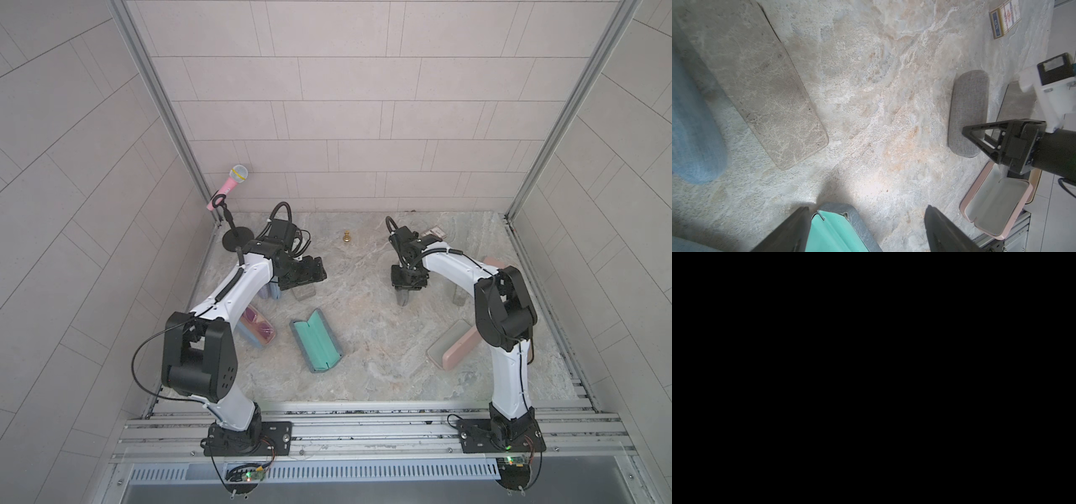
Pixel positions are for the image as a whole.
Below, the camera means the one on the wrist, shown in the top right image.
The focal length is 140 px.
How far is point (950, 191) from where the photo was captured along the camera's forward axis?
33.9cm

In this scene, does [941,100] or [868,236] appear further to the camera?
[941,100]

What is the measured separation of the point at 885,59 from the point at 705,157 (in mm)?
237

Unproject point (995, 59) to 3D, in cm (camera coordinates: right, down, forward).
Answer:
(31.2, -16.6, 34.8)

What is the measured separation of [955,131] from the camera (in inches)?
11.54

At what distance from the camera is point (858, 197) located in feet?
0.790

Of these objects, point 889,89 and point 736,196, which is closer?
point 736,196

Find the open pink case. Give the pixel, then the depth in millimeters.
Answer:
(995, 207), 358 millimeters

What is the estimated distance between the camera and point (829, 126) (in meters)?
0.208

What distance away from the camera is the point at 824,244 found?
21.8 centimetres

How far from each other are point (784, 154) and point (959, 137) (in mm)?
310

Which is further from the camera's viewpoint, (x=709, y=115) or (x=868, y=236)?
(x=868, y=236)

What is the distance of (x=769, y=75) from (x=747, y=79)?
0.75 inches

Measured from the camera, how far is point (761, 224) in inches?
7.31

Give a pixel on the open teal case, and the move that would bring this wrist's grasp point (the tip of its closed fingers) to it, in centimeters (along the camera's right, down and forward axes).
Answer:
[833, 233], offset (-5.6, 9.9, 12.4)

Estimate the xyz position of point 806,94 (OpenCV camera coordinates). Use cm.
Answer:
(-7.3, -4.0, 16.3)

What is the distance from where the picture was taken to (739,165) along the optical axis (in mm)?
170

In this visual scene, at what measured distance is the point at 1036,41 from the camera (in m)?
0.425

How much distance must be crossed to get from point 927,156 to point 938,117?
0.078 m
